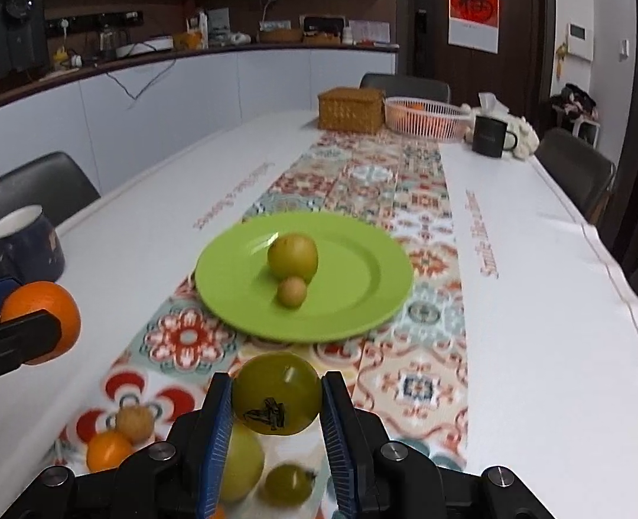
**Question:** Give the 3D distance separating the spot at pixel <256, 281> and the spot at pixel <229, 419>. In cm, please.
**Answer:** Roughly 26.4 cm

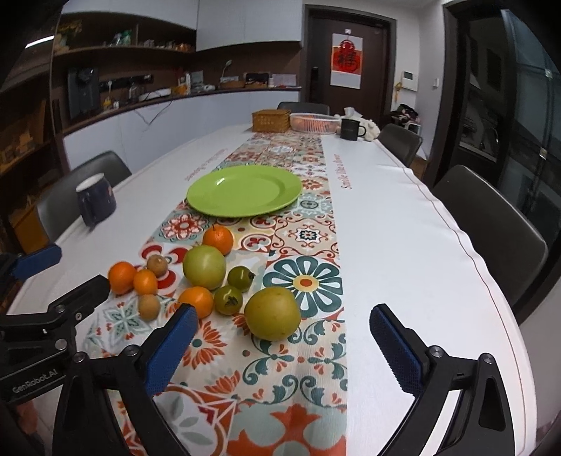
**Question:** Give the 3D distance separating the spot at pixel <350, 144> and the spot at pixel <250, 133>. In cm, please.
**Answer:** Roughly 44.8 cm

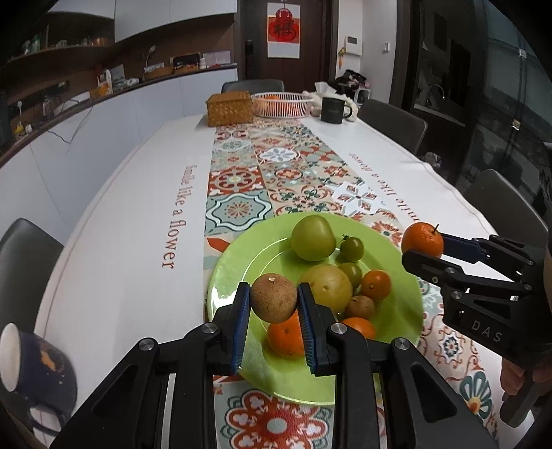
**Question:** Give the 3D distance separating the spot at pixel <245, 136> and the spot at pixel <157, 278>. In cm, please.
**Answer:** Roughly 47.0 cm

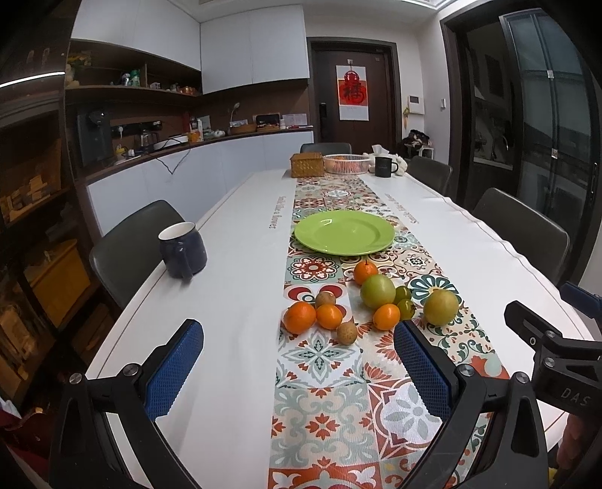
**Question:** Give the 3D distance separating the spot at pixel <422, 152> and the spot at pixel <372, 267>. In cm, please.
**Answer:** Roughly 220.1 cm

